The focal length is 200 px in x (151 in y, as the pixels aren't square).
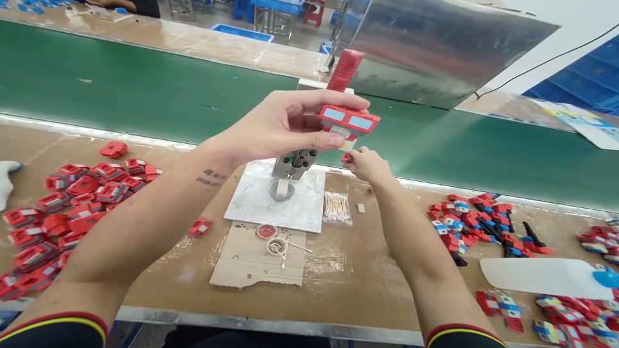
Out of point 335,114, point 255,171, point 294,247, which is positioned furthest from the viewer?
point 255,171

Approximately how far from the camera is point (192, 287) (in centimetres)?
32.1

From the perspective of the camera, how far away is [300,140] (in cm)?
16.9

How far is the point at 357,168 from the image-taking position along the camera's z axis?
18.28 inches

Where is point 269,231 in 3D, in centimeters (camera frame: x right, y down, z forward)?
(-8.1, 15.3, 40.4)

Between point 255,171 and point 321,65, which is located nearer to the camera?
point 255,171

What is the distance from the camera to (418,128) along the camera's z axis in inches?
47.62

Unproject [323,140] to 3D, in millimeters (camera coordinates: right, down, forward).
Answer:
(11, -39, 174)

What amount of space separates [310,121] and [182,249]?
0.38 metres

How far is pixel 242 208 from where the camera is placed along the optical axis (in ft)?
1.35

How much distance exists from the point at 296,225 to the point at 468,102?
1.36m

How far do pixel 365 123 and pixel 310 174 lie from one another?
0.35m

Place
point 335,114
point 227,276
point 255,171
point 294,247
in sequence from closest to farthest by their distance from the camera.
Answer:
point 335,114 < point 227,276 < point 294,247 < point 255,171

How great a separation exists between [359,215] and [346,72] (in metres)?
0.41

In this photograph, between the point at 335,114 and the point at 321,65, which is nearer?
the point at 335,114

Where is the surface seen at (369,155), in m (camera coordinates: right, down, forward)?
(0.136, -0.056, 0.479)

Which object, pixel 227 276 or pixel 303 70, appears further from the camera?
pixel 303 70

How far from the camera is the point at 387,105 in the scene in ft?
3.30

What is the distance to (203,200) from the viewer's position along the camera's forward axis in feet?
0.66

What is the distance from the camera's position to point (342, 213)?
1.544 ft

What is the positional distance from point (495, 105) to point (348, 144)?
5.462 feet

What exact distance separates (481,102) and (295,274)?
157.9cm

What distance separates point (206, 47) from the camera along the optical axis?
819 millimetres
